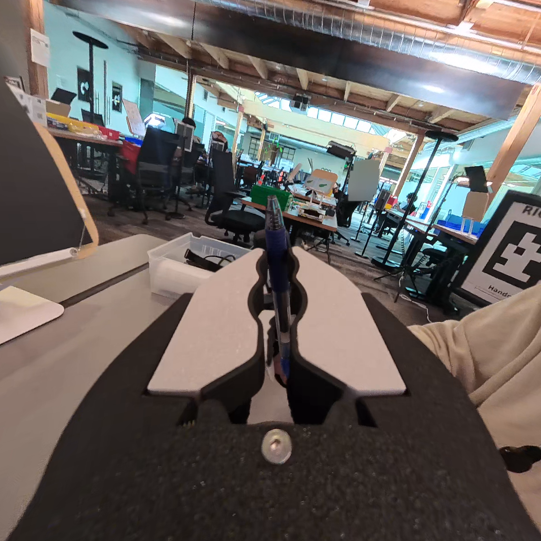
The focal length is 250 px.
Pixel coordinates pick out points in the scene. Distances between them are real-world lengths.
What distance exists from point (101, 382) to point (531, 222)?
0.887 m

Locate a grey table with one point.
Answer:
(44, 393)

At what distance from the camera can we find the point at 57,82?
495.4 centimetres

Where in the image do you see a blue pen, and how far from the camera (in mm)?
[278,262], 131 mm

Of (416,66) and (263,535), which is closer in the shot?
(263,535)

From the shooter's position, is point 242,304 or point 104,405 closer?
point 104,405

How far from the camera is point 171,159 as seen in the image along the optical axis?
120.28 inches

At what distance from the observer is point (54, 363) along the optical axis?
386mm

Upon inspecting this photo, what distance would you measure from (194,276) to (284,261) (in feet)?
1.535

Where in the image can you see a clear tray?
(188, 262)

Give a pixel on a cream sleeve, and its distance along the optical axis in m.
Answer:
(518, 344), 0.373 m

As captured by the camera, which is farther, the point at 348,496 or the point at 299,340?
the point at 299,340

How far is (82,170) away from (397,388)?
568.3 cm

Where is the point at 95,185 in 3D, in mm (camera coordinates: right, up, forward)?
(-2640, 1286, 3953)

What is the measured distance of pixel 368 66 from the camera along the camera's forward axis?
11.525 feet

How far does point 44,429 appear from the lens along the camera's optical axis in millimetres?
306

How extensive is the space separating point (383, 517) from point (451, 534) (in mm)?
10

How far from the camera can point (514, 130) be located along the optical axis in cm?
323.7

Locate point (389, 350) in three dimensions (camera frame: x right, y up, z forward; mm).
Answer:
(34, -23, 71)

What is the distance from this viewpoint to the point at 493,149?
453.0cm

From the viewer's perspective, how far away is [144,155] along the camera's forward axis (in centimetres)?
273.6
